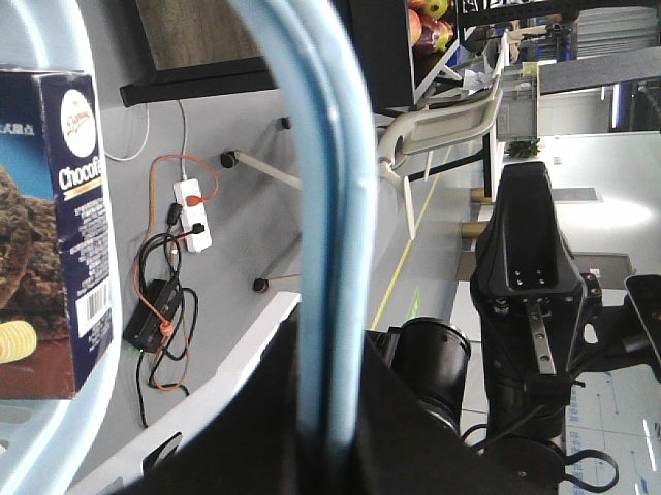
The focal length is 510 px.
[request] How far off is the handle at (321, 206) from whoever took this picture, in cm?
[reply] 7.5 cm
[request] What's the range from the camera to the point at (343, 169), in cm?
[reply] 7.4 cm
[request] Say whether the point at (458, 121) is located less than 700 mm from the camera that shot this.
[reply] Nope
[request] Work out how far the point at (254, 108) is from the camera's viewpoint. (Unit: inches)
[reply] 75.4 in
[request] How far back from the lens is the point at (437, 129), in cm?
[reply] 157.5 cm
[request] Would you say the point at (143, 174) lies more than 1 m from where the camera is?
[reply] Yep
